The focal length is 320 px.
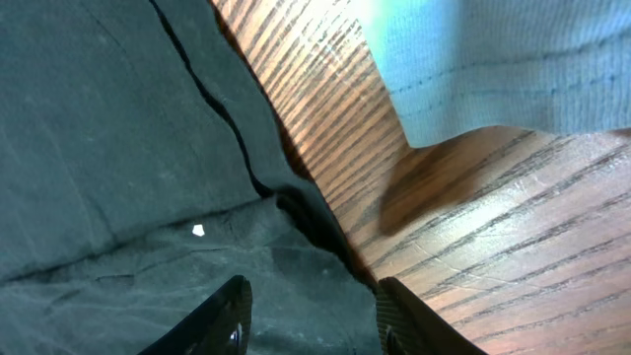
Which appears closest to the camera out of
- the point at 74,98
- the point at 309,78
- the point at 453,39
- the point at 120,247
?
the point at 453,39

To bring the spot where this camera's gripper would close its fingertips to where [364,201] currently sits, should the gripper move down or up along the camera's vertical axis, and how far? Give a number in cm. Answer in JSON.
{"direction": "up", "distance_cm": 2.7}

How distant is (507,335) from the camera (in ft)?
0.374

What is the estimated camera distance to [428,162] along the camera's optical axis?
0.090 metres

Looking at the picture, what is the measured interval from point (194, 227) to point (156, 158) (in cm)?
3.2

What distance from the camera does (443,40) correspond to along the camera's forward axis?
0.227 ft

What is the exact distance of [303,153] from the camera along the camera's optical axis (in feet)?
0.335

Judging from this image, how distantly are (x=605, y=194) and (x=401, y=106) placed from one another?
5.7 cm

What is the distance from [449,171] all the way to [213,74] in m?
0.076

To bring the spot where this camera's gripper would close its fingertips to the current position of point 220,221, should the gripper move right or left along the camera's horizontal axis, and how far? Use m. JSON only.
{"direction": "left", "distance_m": 0.036}

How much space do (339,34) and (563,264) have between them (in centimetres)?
9.2

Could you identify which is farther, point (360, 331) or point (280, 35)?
point (360, 331)

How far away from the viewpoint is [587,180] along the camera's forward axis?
0.262 ft

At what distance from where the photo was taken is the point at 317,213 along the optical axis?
4.34 inches

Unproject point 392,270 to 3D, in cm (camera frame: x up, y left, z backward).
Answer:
(-3.4, -2.9, -11.5)

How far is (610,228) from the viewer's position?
0.084 metres

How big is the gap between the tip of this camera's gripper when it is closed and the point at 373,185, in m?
0.037

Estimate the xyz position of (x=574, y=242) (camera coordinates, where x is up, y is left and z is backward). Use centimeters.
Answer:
(-1.9, -7.3, -8.9)

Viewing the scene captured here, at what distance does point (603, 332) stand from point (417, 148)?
0.086 metres

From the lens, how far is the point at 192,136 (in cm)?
11.3

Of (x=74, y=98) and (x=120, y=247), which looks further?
(x=120, y=247)

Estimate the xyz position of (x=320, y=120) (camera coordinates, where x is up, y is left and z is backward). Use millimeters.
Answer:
(16, -2, -94)

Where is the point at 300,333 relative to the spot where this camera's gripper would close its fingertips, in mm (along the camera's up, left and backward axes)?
(-38, 6, -52)

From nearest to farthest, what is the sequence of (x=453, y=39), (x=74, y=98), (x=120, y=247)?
(x=453, y=39) < (x=74, y=98) < (x=120, y=247)

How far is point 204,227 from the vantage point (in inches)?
5.19

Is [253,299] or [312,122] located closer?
[312,122]
